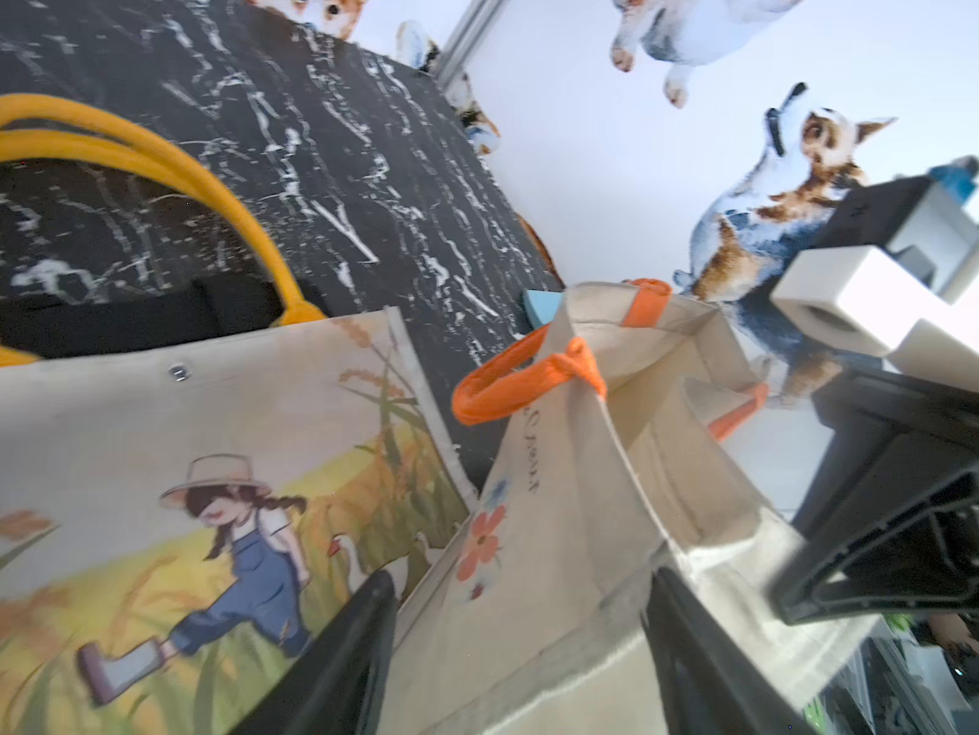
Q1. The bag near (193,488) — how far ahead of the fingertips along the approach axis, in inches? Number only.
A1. 4

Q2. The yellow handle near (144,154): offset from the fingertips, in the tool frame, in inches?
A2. left by 11, then up by 3, then forward by 10

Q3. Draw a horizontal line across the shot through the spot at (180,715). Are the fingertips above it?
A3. yes

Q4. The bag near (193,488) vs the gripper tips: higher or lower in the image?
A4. higher

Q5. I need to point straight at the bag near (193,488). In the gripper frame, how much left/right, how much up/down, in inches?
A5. left by 7, then down by 3

